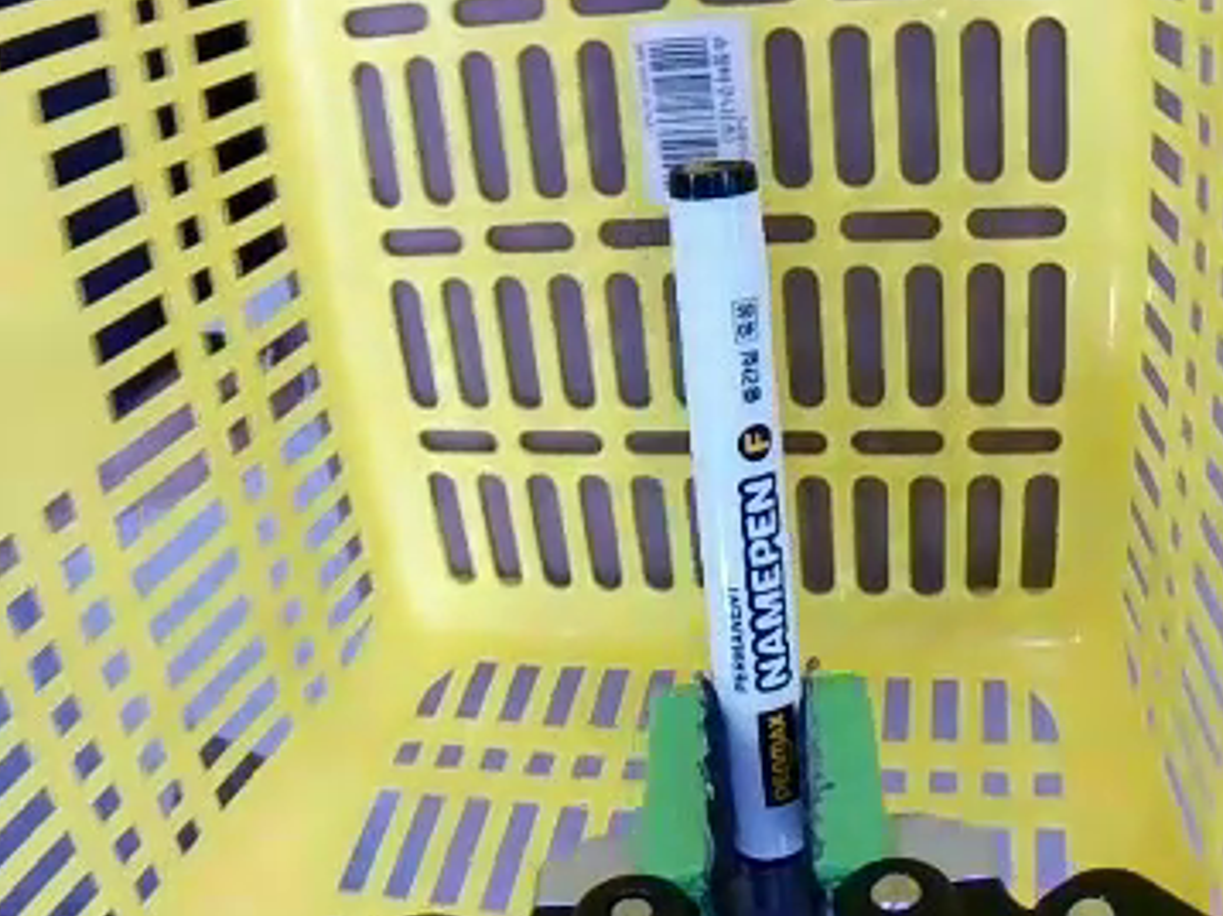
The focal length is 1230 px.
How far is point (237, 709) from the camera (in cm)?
27.7
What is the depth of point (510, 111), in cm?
27.9
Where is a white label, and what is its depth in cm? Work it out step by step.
Location: (695, 63)
Edge pixels: (643, 115), (748, 105)
Apparent size = sqrt((748 - 643)^2 + (115 - 105)^2) = 105 px
Real size ≈ 2.4 cm
Depth = focal length * real size / apparent size = 1230 * 2.4 / 105 = 28.1 cm
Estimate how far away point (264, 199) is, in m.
0.280
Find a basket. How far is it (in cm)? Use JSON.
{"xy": [138, 377], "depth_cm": 24.1}
